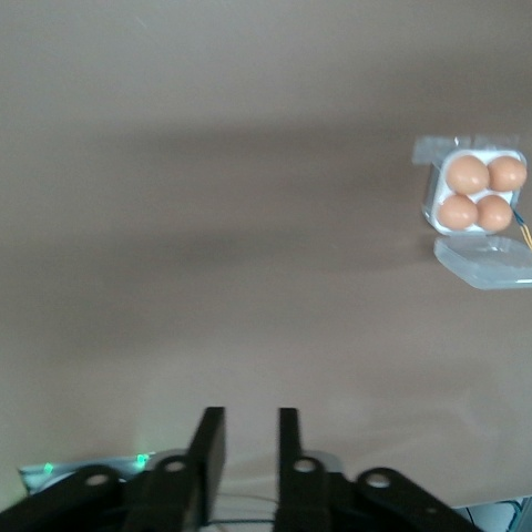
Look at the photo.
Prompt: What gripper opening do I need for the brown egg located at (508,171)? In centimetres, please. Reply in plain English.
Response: A gripper closing on the brown egg located at (508,171) needs an opening of about 3.9 centimetres.

